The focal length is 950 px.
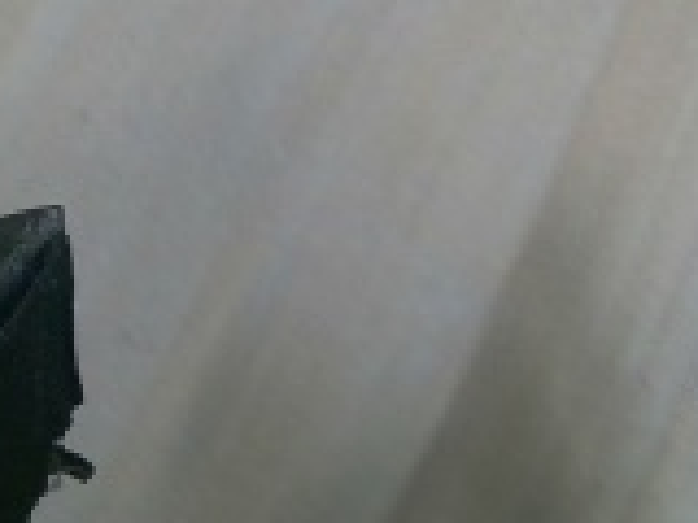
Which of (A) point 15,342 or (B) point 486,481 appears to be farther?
(B) point 486,481

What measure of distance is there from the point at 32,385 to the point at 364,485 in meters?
0.059

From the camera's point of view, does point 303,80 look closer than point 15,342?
No

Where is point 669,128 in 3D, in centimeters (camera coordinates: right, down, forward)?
(4.7, -2.0, 14.1)

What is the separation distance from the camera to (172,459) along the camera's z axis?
0.433ft

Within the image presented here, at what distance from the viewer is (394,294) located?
5.36 inches

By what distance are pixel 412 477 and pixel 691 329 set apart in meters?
0.045

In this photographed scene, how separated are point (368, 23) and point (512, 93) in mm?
24

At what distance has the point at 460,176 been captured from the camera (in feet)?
0.457

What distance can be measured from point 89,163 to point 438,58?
5.5 cm

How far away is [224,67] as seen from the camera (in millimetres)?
142

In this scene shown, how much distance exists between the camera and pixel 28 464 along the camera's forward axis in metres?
0.084

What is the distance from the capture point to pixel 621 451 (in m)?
0.133

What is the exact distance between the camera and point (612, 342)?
0.135 m

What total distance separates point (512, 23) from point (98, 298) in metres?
0.074

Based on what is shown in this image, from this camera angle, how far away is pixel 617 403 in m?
0.134

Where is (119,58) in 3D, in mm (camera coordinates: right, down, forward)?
(-35, -31, 142)

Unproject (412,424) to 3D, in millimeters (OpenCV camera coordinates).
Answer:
(9, 22, 133)

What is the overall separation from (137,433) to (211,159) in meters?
0.041

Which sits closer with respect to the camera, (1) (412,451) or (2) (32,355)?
(2) (32,355)

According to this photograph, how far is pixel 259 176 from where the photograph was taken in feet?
0.456
